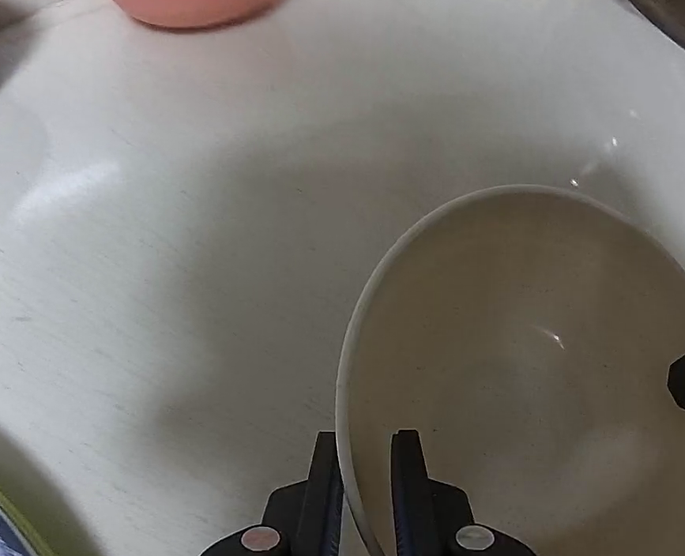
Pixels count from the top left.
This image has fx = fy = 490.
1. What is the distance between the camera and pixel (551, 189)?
0.130 m
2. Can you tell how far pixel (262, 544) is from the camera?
0.070 m
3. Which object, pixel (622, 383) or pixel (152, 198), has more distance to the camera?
Pixel (152, 198)
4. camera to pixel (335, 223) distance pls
0.193 m
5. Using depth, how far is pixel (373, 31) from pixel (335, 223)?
0.145 m
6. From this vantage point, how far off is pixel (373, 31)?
0.263 m
